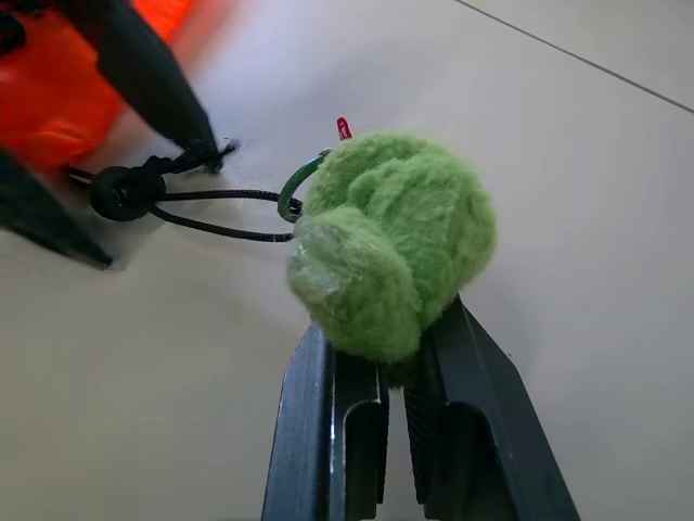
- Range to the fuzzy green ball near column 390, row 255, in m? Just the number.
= 0.062
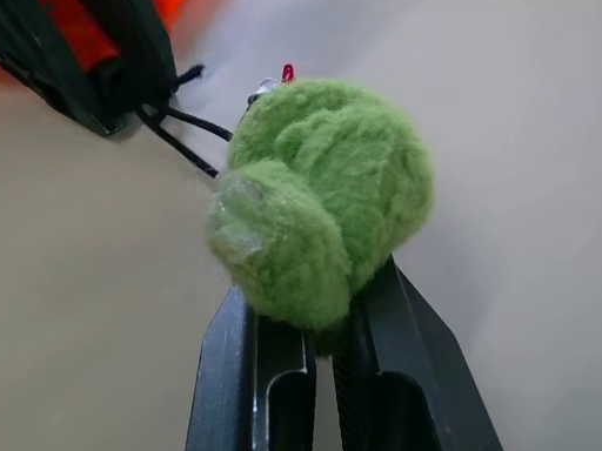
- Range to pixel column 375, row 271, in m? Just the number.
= 0.075
